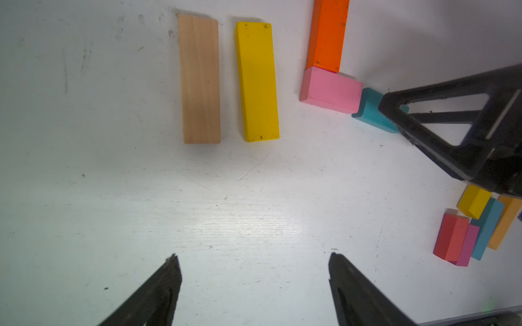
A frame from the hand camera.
Q1. Looking down from my wrist, is the tan block at [201, 79] off to my left?
1) No
2) Yes
A1. 2

Q2. How do I get my jaws over to the yellow block at [256, 81]? Need all three directions.
1) left 0.1 inches / up 2.9 inches / forward 4.1 inches
2) left 0.1 inches / down 2.9 inches / forward 4.1 inches
A2. 1

Q3. Gripper-frame vertical error to the tan block at [201, 79]?
1) up 3.0 inches
2) down 3.0 inches
A3. 1

Q4. How far past the fingertips, in the pointing direction, is the tan block at [201, 79]?
1) 3.6 inches
2) 0.8 inches
3) 1.7 inches
4) 0.4 inches
A4. 1

